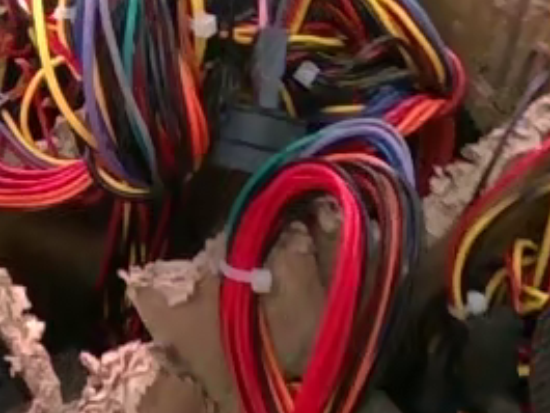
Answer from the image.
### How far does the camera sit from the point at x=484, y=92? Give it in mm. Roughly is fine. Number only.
300

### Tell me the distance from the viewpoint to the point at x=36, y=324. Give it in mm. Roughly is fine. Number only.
206

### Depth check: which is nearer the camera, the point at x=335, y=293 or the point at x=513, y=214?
point at x=335, y=293

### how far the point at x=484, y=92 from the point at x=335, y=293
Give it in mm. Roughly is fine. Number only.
129

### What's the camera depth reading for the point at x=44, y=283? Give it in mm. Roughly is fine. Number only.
290

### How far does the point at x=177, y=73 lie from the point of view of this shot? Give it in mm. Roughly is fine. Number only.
193

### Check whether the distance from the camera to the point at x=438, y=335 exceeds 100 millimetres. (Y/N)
Y

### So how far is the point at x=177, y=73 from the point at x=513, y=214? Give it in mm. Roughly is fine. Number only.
93

